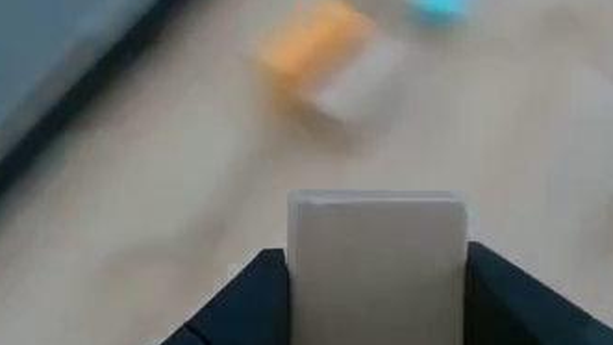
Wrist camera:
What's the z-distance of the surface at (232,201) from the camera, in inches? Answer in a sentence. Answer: Measured from the camera, the surface at (232,201) is 12.6 in away.
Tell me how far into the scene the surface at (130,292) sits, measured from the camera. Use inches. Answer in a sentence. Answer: The surface at (130,292) is at a depth of 11.8 in.
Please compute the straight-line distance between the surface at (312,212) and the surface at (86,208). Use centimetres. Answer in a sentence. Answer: The distance separating the surface at (312,212) and the surface at (86,208) is roughly 25.6 cm.
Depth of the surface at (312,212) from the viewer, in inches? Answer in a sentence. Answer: From the lens, the surface at (312,212) is about 3.9 in away.
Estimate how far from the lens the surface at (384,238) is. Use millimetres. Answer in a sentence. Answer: In this image, the depth of the surface at (384,238) is roughly 97 mm.
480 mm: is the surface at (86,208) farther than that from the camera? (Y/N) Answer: N
